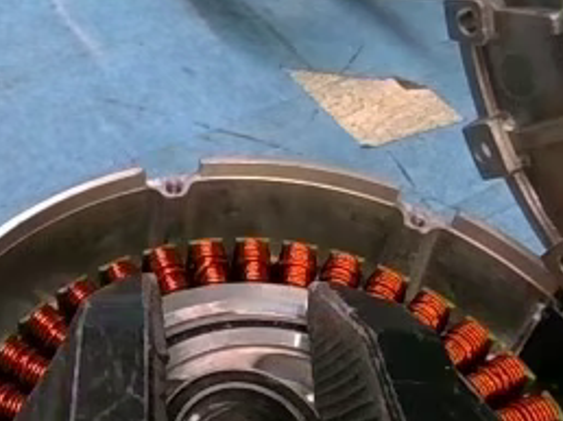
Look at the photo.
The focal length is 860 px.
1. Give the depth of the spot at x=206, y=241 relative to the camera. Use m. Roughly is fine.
0.12 meters
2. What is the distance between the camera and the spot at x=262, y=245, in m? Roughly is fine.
0.12 meters
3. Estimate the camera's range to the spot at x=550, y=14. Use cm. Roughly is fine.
10 centimeters
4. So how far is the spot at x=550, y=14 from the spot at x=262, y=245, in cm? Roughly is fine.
5 centimeters
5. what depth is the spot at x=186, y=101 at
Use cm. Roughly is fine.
18 centimeters
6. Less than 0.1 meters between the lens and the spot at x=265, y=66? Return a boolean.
false
